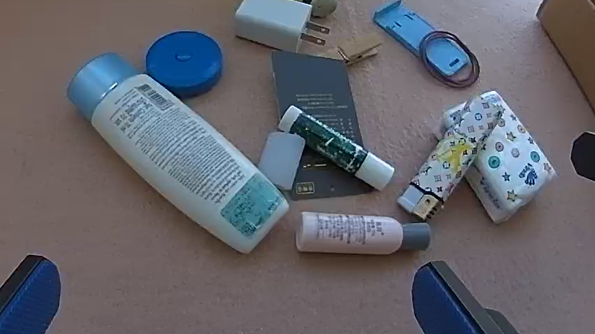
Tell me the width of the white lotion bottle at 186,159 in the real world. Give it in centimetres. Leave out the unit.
4.5

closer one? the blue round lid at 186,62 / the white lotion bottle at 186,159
white lotion bottle

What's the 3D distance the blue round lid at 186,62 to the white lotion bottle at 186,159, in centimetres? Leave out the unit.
7.8

